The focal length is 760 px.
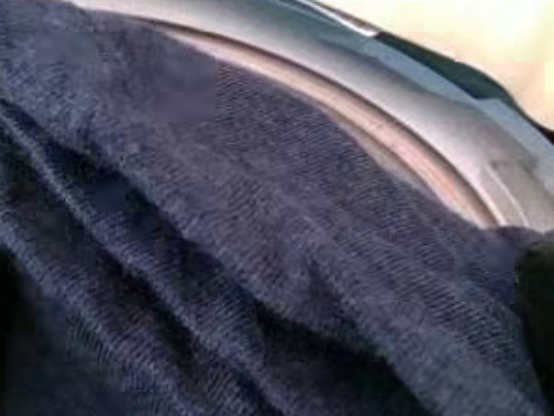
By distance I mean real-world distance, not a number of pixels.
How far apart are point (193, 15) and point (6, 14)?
35.0cm

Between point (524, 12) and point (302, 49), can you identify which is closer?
point (524, 12)

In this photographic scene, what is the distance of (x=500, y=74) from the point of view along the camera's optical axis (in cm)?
35.2

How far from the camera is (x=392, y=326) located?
7.1cm

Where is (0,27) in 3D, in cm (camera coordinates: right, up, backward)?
(-2.8, 1.8, -7.4)

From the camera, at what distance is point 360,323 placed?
71 millimetres

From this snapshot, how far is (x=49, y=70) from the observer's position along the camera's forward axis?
0.242ft

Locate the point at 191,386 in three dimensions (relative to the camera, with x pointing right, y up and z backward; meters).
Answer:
(-0.008, -0.018, -0.074)

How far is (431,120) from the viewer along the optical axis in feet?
1.25

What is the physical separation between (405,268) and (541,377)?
0.063ft

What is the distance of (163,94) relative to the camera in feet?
0.26

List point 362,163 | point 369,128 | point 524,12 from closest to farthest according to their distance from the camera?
1. point 362,163
2. point 524,12
3. point 369,128

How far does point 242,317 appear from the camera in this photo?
0.07m

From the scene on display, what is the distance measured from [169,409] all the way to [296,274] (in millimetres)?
21

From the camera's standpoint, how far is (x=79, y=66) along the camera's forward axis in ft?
0.25

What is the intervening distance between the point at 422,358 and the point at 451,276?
18 millimetres

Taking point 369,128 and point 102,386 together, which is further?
point 369,128

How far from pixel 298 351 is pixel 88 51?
3.7 centimetres

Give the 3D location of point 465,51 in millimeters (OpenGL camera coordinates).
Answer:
(86, 72, -356)

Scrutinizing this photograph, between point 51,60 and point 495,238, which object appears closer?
point 51,60

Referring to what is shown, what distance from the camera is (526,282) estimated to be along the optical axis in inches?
3.60

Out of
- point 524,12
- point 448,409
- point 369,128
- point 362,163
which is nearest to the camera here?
point 448,409

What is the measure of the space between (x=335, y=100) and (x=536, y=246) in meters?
0.32
